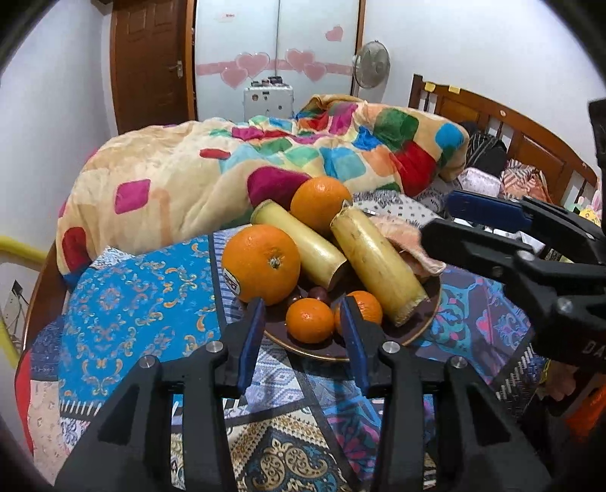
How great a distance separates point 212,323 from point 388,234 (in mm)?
178

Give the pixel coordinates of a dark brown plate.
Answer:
(432, 303)

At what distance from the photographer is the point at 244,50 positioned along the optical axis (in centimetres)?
134.6

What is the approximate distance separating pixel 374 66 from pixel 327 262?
1.82 m

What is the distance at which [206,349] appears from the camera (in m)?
0.07

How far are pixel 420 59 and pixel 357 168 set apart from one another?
1444 mm

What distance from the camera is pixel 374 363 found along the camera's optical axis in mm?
70

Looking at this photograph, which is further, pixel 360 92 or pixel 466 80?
pixel 360 92

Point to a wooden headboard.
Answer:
(511, 125)

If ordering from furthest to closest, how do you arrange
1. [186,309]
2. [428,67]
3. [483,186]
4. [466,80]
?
[428,67]
[466,80]
[483,186]
[186,309]

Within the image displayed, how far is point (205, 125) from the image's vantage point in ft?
2.48

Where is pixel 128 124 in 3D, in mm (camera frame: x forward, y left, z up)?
(1694, 1858, 1264)

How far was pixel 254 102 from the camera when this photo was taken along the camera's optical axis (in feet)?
4.57

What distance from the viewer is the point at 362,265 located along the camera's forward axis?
0.17m

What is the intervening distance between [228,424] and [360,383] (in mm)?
111

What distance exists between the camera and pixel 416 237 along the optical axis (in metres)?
0.20

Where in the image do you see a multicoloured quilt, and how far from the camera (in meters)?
(227, 162), 0.463 meters

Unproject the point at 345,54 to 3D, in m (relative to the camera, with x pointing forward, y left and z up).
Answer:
(1.596, -0.380, 1.753)

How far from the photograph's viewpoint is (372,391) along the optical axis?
0.06 metres

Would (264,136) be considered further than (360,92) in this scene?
No
